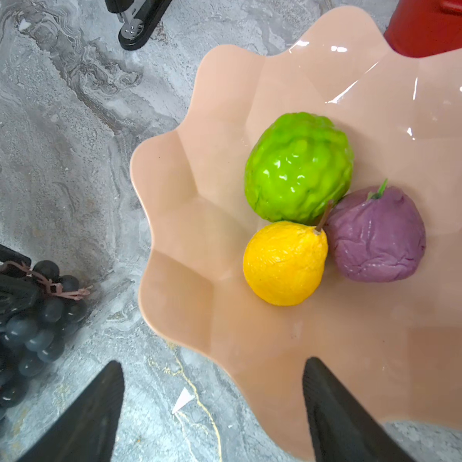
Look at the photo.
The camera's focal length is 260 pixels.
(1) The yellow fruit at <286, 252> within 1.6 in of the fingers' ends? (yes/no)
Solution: No.
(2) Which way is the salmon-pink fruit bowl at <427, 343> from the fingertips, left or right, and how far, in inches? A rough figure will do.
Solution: Just about 5 in right.
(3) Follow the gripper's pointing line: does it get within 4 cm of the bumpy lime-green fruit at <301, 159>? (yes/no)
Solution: No.
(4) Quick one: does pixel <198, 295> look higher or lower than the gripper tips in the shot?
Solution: In the shot, pixel <198, 295> appears higher than the gripper tips.
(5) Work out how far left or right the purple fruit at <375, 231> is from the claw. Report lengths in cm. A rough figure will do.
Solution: Approximately 10 cm right.
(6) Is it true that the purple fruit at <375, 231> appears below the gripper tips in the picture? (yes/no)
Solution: No.
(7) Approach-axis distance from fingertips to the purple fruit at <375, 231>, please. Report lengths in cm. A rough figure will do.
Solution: Roughly 7 cm ahead of the tips.
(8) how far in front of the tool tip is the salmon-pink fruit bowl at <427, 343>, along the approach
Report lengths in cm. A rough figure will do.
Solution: Looks like 4 cm.
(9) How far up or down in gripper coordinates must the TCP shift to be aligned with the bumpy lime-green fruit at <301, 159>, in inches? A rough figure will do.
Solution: Go 2 in up.
